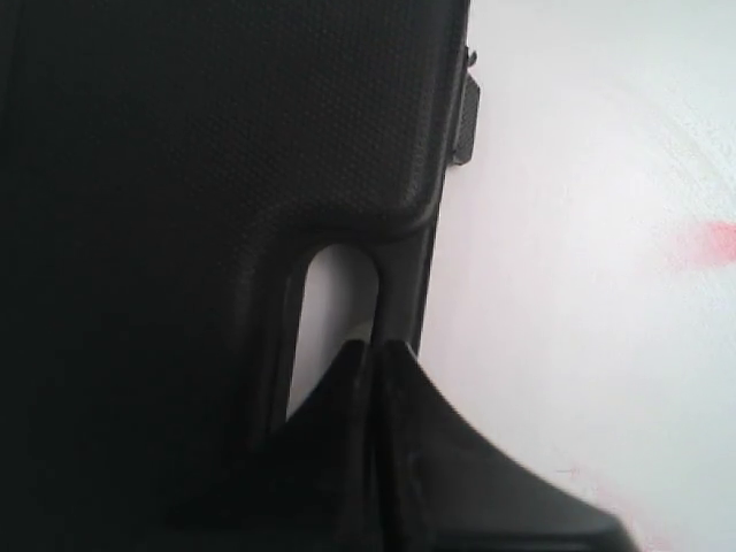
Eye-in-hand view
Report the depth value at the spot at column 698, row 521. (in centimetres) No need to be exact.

Roughly 19 centimetres.

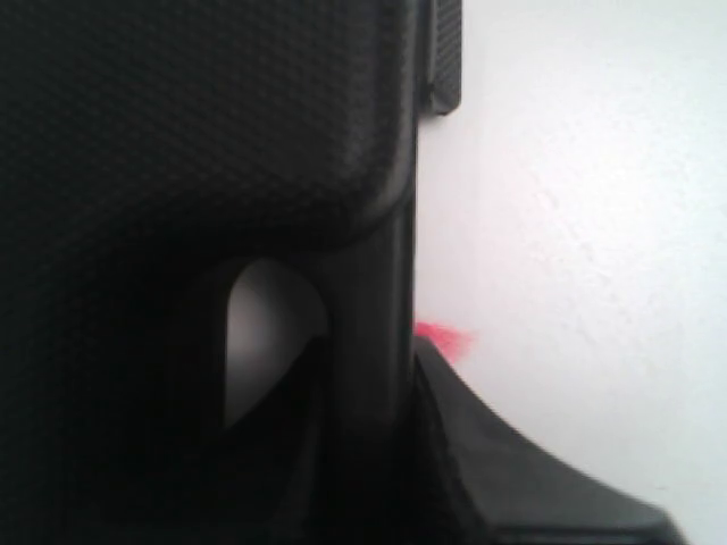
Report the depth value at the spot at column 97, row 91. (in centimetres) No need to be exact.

Roughly 7 centimetres.

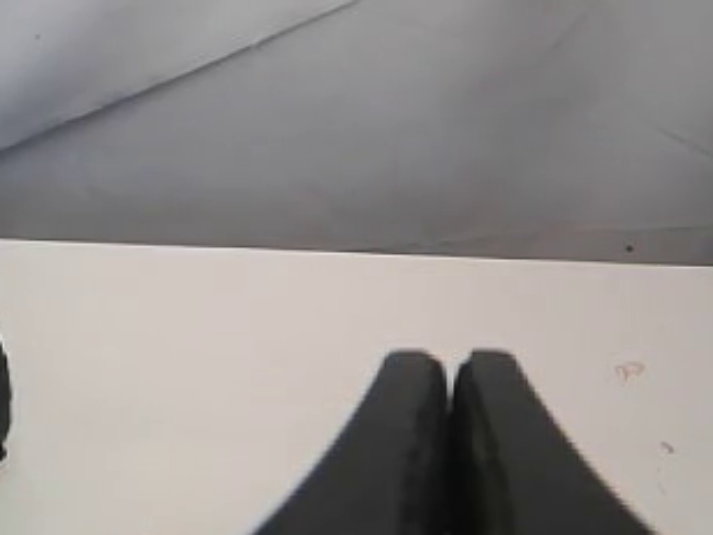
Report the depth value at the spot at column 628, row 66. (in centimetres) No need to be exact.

Roughly 93 centimetres.

